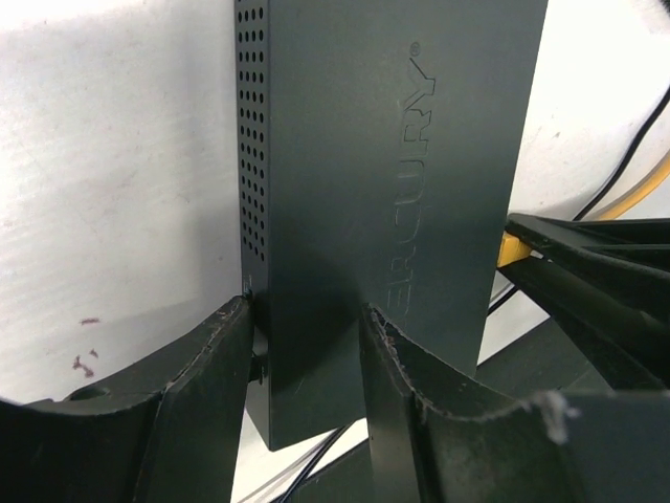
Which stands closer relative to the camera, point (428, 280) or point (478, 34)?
point (478, 34)

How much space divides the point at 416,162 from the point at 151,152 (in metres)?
0.078

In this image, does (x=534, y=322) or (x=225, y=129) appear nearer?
(x=225, y=129)

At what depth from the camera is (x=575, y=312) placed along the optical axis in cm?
18.3

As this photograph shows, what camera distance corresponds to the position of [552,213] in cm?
23.5

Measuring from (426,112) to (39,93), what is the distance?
104 mm

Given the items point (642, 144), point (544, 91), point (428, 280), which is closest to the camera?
point (428, 280)

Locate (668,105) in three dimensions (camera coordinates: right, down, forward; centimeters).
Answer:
(18.5, -8.1, 25.5)

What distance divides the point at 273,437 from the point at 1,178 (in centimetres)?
11.0

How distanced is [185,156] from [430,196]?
0.254 ft

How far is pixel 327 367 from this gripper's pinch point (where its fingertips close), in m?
0.021

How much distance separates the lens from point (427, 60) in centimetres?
12.9

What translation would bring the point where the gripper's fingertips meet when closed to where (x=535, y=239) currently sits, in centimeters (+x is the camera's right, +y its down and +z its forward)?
(9.4, -2.4, 4.4)

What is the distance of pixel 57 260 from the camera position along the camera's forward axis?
12.4 centimetres

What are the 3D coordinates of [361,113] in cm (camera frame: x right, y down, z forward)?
(0.7, -3.8, 12.5)

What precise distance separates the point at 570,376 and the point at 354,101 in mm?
274

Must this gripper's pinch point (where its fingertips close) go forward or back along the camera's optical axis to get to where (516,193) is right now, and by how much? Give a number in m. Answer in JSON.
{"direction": "forward", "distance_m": 0.066}

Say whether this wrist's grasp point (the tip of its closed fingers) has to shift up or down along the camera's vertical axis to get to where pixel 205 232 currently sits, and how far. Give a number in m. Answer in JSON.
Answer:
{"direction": "up", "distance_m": 0.025}

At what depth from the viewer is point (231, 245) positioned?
150mm

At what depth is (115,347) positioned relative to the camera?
14.1cm

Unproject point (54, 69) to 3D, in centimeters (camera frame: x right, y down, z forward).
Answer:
(-6.9, -4.5, 10.9)

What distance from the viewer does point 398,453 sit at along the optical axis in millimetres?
71

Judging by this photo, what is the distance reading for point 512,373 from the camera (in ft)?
0.887

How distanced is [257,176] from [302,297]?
0.125ft

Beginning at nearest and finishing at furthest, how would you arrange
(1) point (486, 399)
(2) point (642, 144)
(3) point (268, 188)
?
1. (1) point (486, 399)
2. (3) point (268, 188)
3. (2) point (642, 144)

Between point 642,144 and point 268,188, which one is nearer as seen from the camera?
point 268,188

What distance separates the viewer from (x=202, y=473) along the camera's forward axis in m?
0.087
